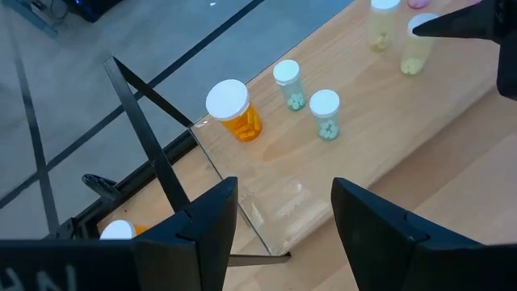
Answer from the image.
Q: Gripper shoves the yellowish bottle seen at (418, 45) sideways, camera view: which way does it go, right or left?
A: Right.
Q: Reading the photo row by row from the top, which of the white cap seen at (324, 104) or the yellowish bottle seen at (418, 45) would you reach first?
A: The yellowish bottle.
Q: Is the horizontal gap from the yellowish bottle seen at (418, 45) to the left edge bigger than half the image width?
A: Yes.
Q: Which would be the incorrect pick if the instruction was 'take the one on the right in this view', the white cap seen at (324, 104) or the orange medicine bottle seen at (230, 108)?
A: The orange medicine bottle.
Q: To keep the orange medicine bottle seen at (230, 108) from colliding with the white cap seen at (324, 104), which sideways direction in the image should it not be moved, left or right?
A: Right.
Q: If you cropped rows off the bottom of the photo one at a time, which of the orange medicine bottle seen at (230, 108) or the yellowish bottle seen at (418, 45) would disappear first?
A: The orange medicine bottle.
